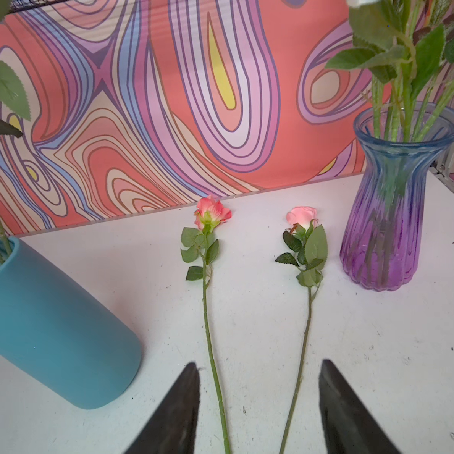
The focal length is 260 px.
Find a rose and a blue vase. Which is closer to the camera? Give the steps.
Rose: at (212, 214), depth ≈ 51.7 cm
Blue vase: at (26, 309), depth ≈ 22.9 cm
Depths: 22.9 < 51.7
Answer: blue vase
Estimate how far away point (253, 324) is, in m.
0.38
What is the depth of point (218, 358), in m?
0.35
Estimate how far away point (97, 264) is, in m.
0.53
